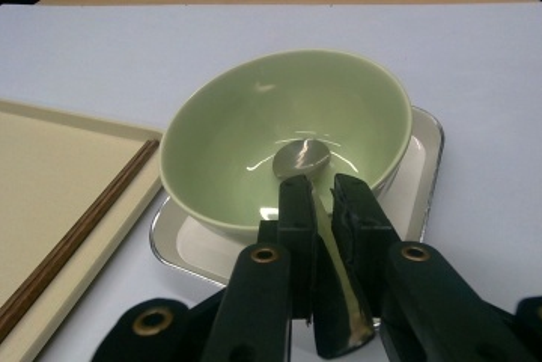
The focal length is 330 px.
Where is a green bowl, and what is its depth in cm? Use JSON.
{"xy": [321, 94], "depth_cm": 20.3}
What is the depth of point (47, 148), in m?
0.289
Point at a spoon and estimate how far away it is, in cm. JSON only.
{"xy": [303, 163], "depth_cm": 19.3}
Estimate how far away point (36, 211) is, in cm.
24.4
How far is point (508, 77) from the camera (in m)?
0.245
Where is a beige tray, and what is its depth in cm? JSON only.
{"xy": [53, 154], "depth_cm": 28.2}
